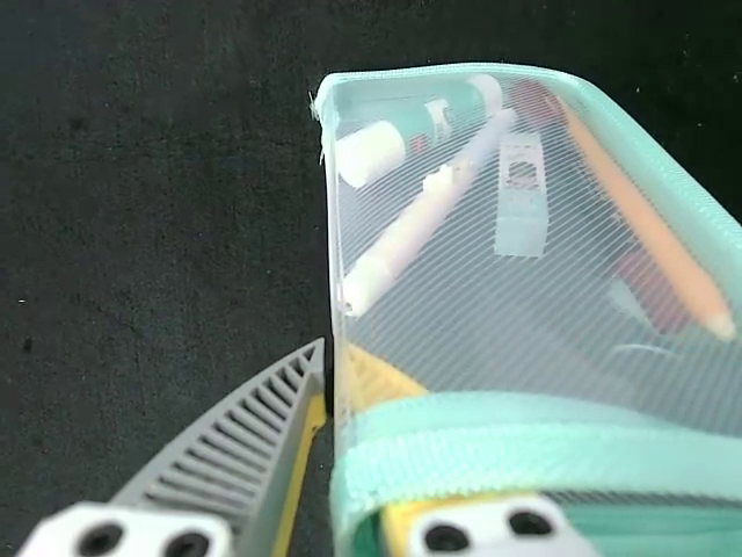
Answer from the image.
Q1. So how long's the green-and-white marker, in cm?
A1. 8 cm.

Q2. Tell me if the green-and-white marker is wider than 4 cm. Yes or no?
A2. No.

